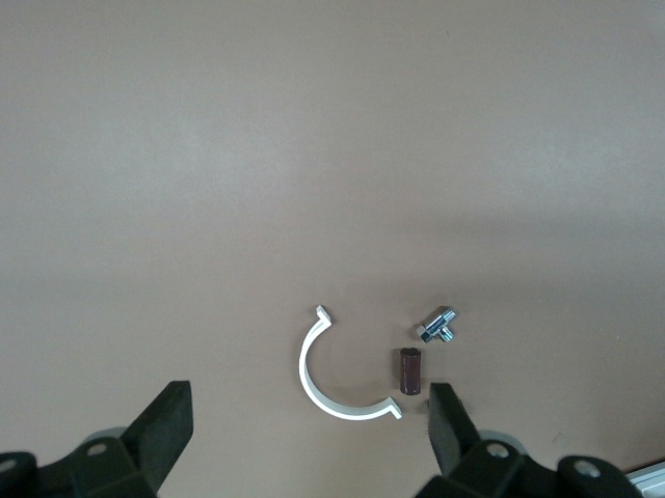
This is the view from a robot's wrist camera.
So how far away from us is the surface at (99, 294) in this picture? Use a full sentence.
Looking through the camera, the surface at (99, 294) is about 582 millimeters away.
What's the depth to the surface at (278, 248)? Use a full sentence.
The camera sees the surface at (278, 248) at a depth of 567 millimeters.
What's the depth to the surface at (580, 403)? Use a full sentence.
Looking through the camera, the surface at (580, 403) is about 598 millimeters away.
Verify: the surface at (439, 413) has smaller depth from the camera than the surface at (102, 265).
Yep.
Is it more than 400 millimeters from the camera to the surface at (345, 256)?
Yep.
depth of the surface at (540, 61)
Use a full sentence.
The distance from the camera to the surface at (540, 61) is 523 millimeters.
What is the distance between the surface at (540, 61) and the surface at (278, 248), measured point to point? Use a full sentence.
Taking depth into account, the surface at (540, 61) and the surface at (278, 248) are 428 millimeters apart.
